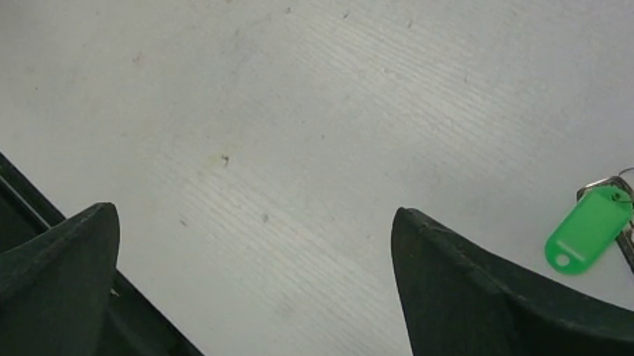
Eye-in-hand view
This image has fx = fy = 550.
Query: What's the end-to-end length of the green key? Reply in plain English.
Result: Measured end to end, the green key is approximately 1.9 inches.
